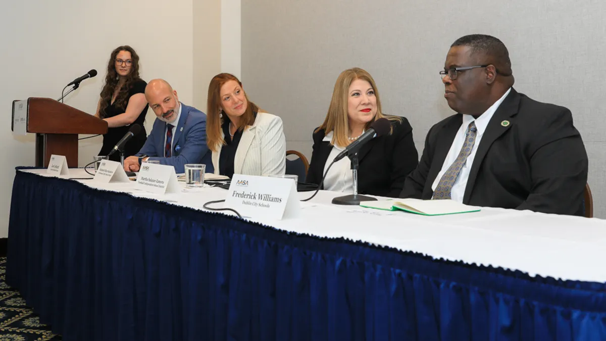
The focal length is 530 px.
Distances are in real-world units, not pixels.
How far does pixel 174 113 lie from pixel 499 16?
1978mm

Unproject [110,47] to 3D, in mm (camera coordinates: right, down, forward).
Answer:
(-1701, -1091, 4711)

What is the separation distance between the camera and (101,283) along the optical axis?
6.13 ft

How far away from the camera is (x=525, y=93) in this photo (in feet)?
9.43

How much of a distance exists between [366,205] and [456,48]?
0.82 m

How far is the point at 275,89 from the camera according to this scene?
15.5ft

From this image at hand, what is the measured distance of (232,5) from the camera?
5.20 m

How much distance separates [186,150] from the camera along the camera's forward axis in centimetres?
319

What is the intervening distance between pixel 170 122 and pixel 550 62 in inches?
86.5

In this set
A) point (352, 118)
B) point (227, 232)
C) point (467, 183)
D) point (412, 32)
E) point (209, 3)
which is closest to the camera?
point (227, 232)

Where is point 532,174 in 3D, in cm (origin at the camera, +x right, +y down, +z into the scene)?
(75, 1, 174)

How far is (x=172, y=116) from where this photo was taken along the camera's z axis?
10.8 ft

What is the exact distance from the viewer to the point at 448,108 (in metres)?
3.25

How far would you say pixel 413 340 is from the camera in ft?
2.95

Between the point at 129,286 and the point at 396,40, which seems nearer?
the point at 129,286

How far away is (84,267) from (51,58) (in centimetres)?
303

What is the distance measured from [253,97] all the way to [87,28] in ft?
5.12

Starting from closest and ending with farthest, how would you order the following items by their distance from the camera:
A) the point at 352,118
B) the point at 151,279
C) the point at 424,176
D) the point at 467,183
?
the point at 151,279 < the point at 467,183 < the point at 424,176 < the point at 352,118

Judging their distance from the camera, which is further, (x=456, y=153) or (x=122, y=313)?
(x=456, y=153)

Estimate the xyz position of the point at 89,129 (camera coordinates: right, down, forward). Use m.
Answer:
(-1.34, -0.26, 3.36)

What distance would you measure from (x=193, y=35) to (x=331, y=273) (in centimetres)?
454

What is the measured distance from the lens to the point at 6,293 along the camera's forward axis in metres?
3.04

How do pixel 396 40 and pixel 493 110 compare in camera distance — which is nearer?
pixel 493 110
